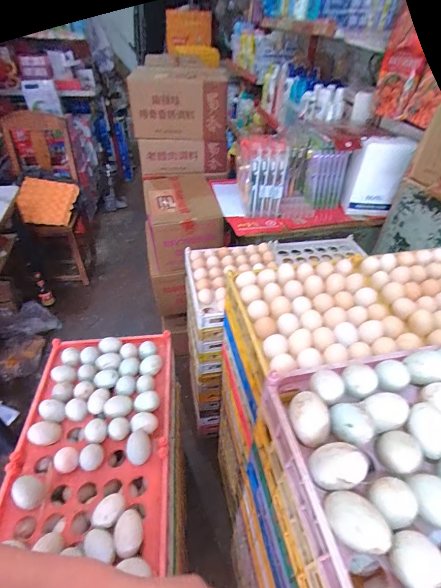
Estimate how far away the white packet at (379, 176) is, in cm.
108.4
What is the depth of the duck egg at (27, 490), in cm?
56.3
